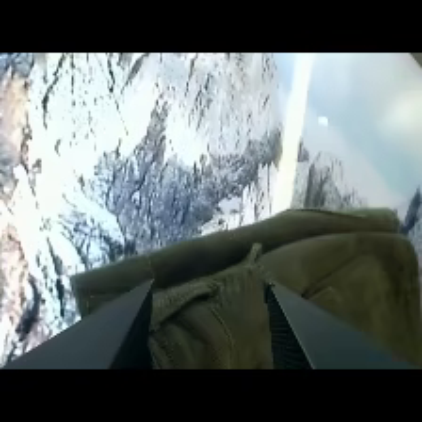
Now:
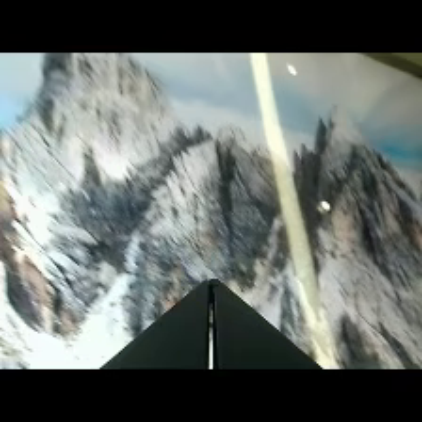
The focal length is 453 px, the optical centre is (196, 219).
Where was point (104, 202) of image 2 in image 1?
[155, 187]
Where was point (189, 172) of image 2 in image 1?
[271, 192]
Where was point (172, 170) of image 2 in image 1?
[253, 182]
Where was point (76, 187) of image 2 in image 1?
[126, 150]
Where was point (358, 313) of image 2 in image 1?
out of view
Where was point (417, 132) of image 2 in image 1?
out of view
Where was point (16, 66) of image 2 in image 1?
out of view
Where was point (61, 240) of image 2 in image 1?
[75, 219]
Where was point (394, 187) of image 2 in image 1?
out of view
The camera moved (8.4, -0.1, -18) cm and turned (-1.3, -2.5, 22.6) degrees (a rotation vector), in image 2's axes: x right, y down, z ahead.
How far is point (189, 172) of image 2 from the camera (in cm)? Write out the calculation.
Same point in image 1: (271, 192)
Lens distortion: small
With the camera's turn undone = (271, 192) rotated by (1.3, 2.5, -22.6) degrees = (273, 151)
Parallax in x = 273 - 189 = 84 px
Pixels from centre = 273 - 196 = 77 px
Depth = (focal length · move right - pixels from centre · move ahead) / parallax = (453 · 8.4 - 77 · (-18)) / 84 = (3805.2 - (-1386)) / 84 = 5191.2 / 84 = 61.8 cm
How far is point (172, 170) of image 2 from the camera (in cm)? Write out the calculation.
Same point in image 1: (253, 182)
Lens distortion: small
With the camera's turn undone = (253, 182) rotated by (1.3, 2.5, -22.6) degrees = (252, 149)
Parallax in x = 252 - 172 = 80 px
Pixels from centre = 252 - 196 = 56 px
Depth = (focal length · move right - pixels from centre · move ahead) / parallax = (453 · 8.4 - 56 · (-18)) / 80 = (3805.2 - (-1008)) / 80 = 4813.2 / 80 = 60.2 cm
